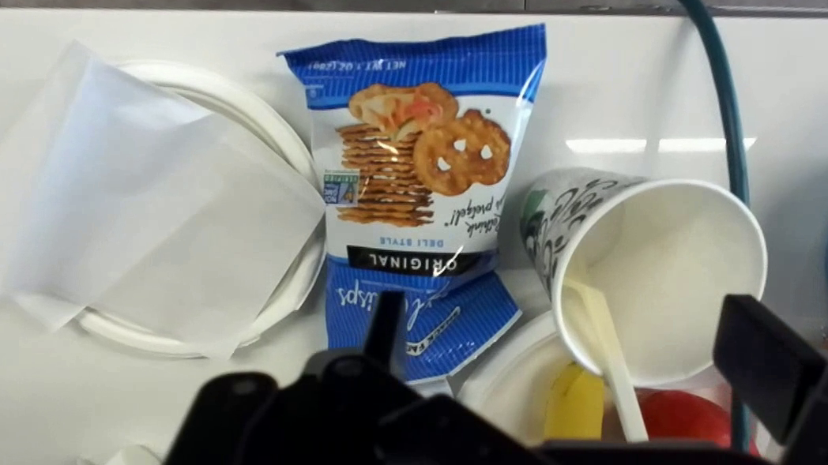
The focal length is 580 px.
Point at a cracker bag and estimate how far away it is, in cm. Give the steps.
Pixel: (419, 105)
Edges: (412, 43), (440, 378)
Apparent size = √((440 − 412)² + (378 − 43)²) = 336 px
True size ≈ 16.2 cm
Depth = focal length × true size ÷ apparent size = 580 × 16.2 ÷ 336 = 28.0 cm
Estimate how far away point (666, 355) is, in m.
0.255
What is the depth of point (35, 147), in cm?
24.0
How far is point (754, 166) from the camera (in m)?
0.339
